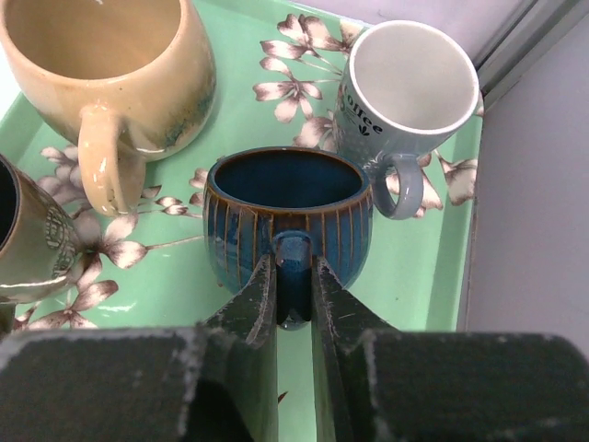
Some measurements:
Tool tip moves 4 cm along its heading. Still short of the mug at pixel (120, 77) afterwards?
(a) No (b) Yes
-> b
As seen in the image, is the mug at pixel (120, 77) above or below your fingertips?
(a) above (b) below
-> a
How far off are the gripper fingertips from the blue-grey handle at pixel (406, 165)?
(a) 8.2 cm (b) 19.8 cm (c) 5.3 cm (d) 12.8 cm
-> a
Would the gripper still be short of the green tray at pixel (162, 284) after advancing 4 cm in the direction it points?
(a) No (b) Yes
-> a
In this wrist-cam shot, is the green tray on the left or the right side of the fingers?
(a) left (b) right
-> a
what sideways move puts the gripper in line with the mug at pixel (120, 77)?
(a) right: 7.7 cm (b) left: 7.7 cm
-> b
